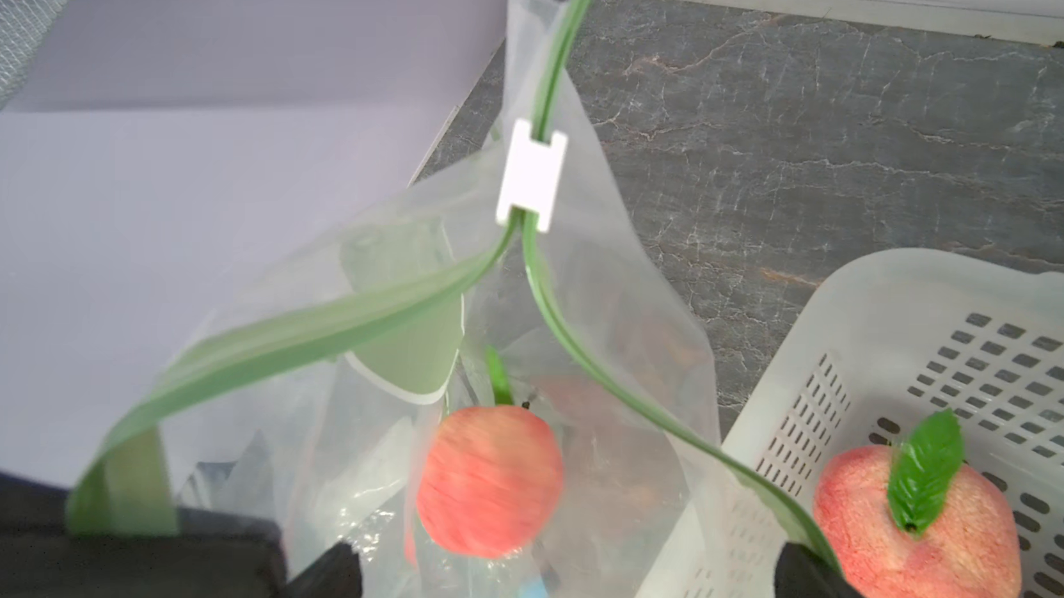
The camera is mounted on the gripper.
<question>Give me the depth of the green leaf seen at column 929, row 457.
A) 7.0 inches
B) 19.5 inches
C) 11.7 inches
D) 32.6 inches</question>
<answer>A)</answer>
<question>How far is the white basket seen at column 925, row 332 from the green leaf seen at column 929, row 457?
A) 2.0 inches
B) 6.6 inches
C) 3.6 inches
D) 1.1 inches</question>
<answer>A)</answer>
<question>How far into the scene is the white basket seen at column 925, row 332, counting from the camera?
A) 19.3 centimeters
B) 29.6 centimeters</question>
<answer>A)</answer>
